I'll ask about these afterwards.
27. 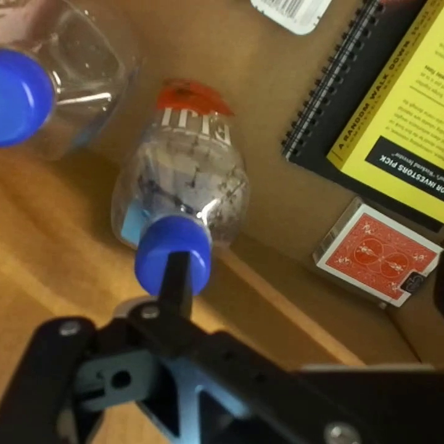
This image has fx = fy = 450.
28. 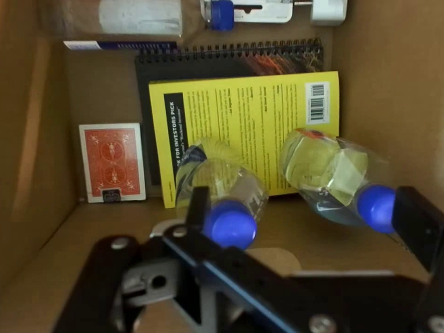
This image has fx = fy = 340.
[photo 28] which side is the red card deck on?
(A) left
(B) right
A
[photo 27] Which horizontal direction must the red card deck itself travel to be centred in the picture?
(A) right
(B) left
B
